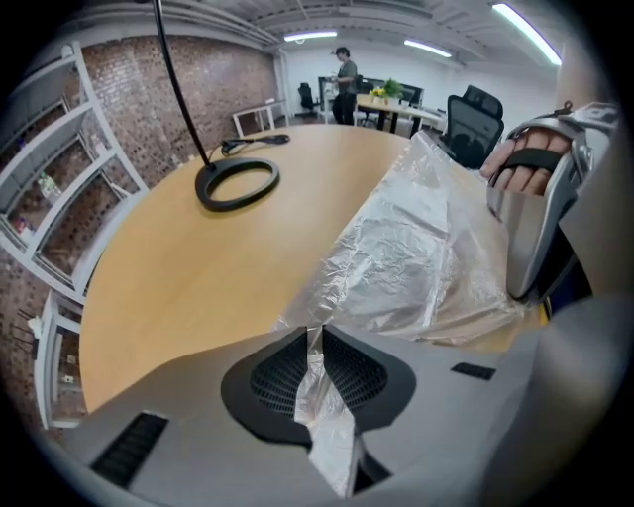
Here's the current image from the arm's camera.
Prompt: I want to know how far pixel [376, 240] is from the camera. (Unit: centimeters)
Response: 14.9 cm

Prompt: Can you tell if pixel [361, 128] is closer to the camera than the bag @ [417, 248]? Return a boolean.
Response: false

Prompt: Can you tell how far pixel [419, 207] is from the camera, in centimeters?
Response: 16.5 cm

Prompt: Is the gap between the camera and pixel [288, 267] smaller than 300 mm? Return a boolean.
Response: true

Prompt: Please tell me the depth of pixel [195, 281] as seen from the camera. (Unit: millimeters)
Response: 140 mm

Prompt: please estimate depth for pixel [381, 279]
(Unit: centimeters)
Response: 13.3 cm

